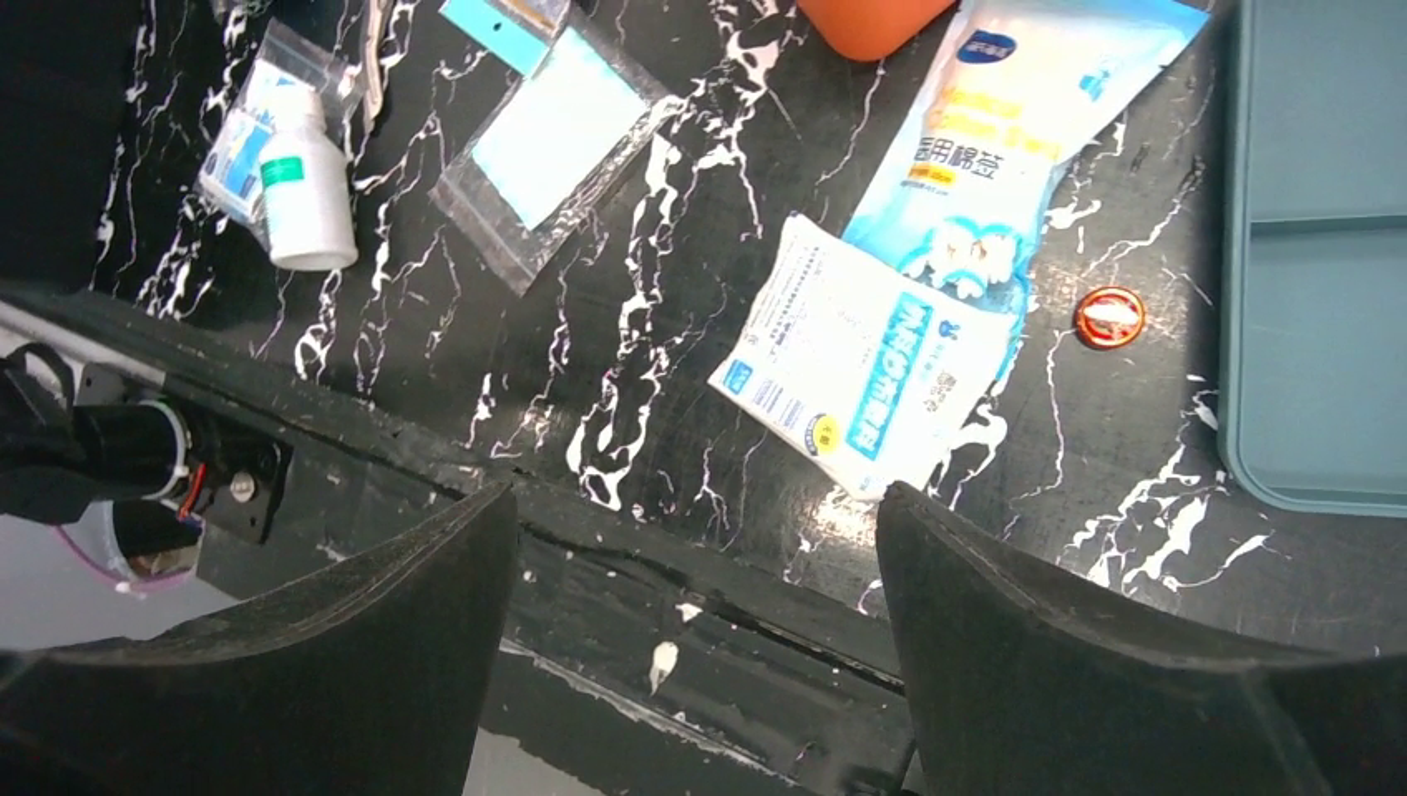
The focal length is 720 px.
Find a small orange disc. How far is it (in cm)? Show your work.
Location: (1110, 314)
Edges: (1110, 287), (1110, 349)
Size in the image = 349 − 287 = 62 px
True size ≈ 2.6 cm
Distance from the camera = focal length × true size / size in the image = 720 × 2.6 / 62 = 30.2 cm
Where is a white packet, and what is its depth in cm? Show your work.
Location: (861, 364)
Edges: (749, 317), (963, 423)
Size in the image = √((963 − 749)² + (423 − 317)²) = 239 px
True size ≈ 10.6 cm
Distance from the camera = focal length × true size / size in the image = 720 × 10.6 / 239 = 31.9 cm
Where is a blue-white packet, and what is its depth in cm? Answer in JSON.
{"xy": [1042, 65], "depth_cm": 29.1}
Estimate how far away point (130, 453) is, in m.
0.438
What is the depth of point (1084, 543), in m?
0.311
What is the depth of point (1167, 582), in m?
0.301
